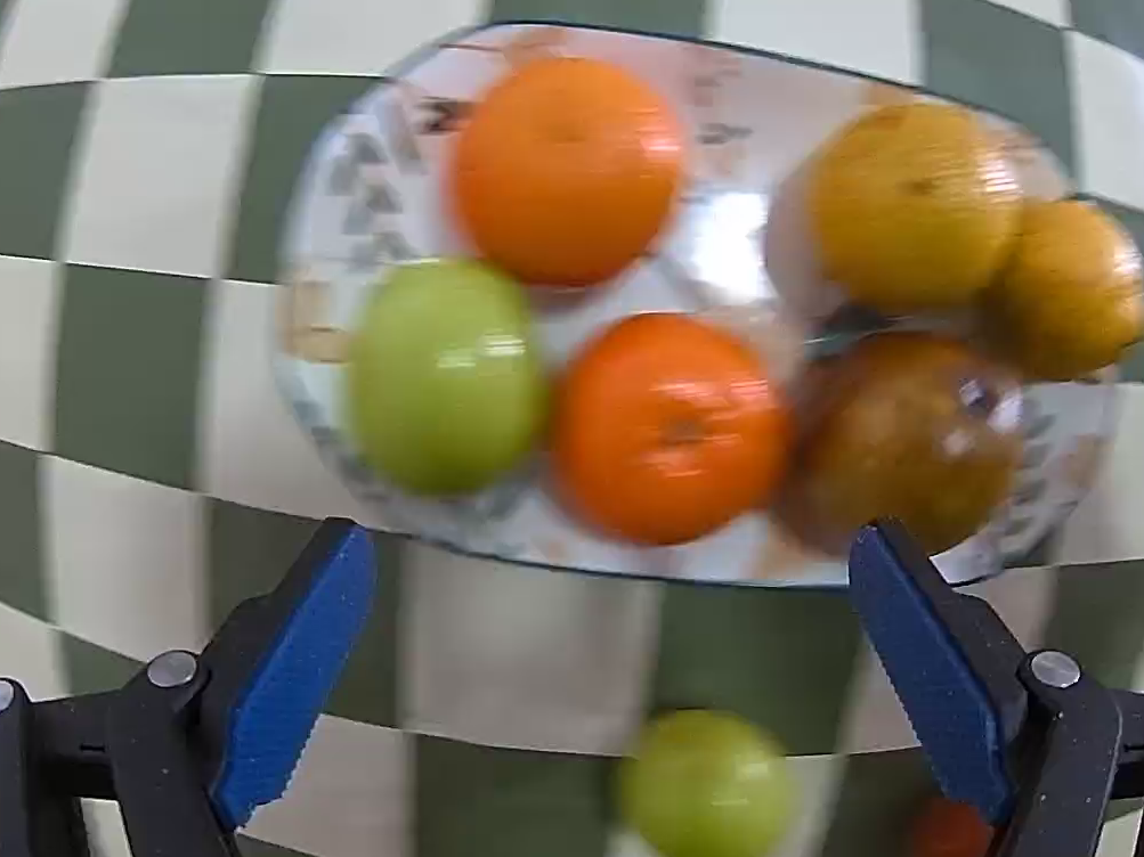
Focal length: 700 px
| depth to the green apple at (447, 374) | 15.9 cm |
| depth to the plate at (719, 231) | 21.6 cm |
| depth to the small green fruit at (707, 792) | 17.1 cm |
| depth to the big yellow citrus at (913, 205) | 16.2 cm |
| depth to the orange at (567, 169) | 16.4 cm |
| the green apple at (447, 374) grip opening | 5.2 cm |
